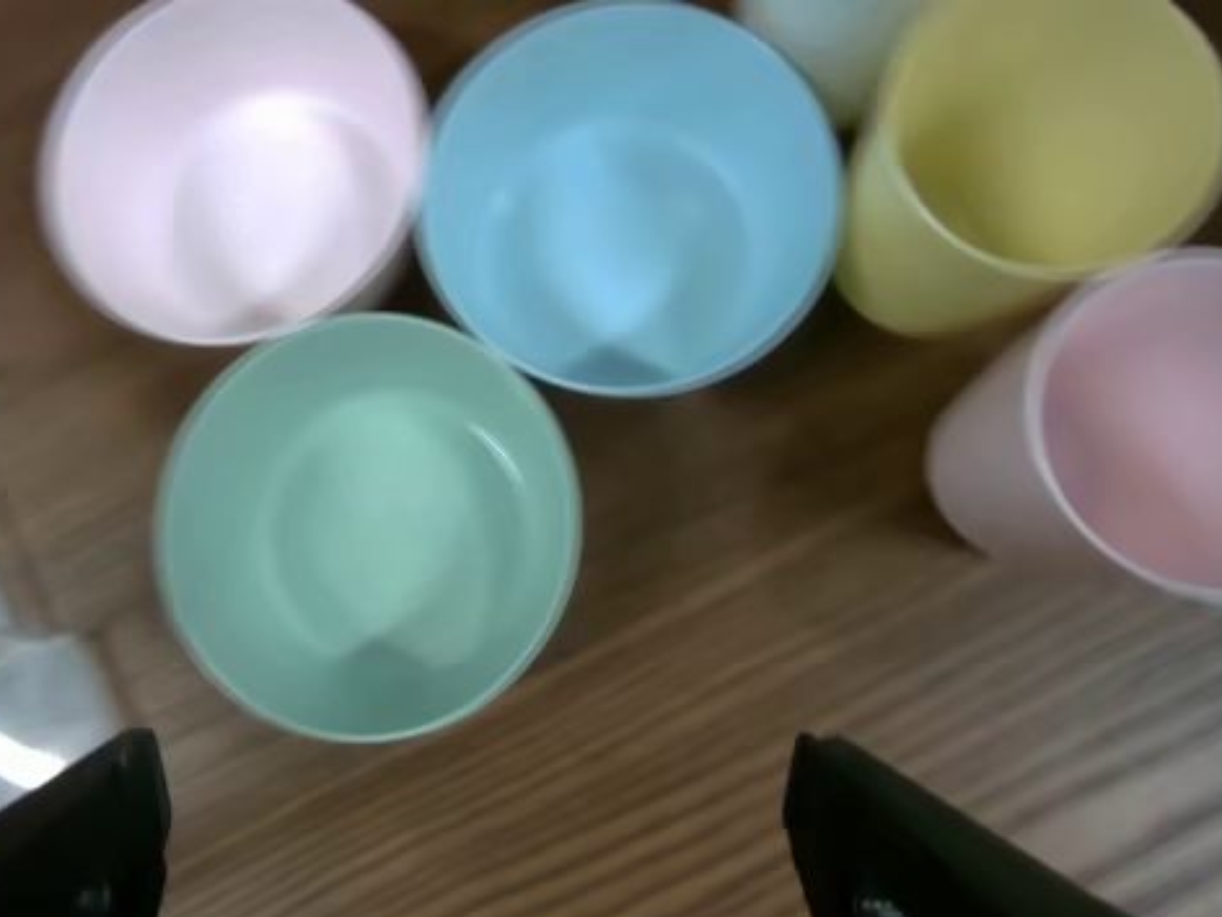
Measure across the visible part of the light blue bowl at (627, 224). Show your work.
Real size: about 11.9 cm
Opposite edges: (425, 199), (840, 199)
Size in pixels = 840 - 425 = 415 px
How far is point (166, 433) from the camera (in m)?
0.295
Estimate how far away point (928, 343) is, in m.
0.272
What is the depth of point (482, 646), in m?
0.266
